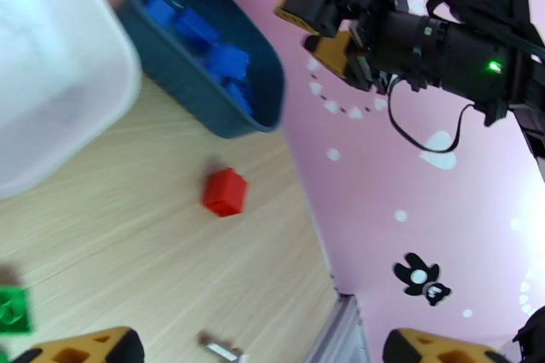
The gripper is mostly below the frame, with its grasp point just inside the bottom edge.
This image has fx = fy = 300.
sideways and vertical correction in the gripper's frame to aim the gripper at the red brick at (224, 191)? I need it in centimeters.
Move the gripper 3.7 centimetres left and 4.5 centimetres down.
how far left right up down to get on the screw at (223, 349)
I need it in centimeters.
Move 3.9 centimetres left and 17.0 centimetres down.
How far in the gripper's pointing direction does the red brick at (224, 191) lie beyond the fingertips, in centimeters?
Estimated 21.3 centimetres.
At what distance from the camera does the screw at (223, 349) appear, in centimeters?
Close to 27.0 centimetres.
